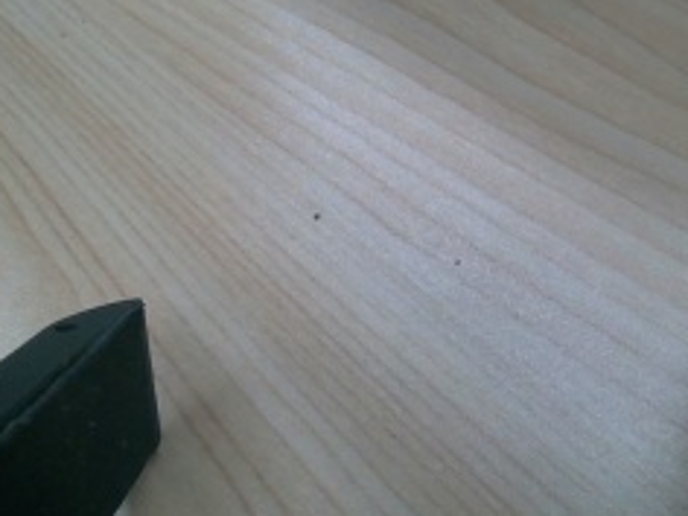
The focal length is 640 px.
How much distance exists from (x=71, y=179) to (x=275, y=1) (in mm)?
68

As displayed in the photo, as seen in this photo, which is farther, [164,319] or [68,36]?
[68,36]

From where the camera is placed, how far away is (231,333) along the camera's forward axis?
0.12 m

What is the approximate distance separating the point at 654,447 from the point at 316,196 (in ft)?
0.26

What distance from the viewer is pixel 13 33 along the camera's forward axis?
166 mm

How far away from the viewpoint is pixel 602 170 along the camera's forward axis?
132 millimetres

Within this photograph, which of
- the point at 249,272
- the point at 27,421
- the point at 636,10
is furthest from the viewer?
the point at 636,10

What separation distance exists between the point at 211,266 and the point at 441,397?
0.05 m

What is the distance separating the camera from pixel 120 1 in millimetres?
169

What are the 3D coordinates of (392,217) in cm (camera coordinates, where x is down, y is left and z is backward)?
(-0.8, -1.0, -13.1)

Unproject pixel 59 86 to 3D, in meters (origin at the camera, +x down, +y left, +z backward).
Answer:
(-0.040, 0.066, -0.156)

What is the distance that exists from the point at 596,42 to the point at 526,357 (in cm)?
8.5

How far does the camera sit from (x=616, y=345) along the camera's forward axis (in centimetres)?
11.3

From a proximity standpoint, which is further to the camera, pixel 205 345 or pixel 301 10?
pixel 301 10

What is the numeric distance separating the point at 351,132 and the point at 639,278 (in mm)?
68

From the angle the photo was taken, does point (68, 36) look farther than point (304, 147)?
Yes

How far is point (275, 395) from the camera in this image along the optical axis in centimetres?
11.4

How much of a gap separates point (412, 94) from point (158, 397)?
0.09 metres

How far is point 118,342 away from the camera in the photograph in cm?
8.0

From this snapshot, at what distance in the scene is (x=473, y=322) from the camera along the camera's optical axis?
0.386 ft

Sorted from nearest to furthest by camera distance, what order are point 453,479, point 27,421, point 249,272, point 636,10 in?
point 27,421, point 453,479, point 249,272, point 636,10

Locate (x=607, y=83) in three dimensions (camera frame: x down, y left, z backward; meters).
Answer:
(-0.041, -0.061, -0.144)

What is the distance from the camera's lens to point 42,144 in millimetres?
148
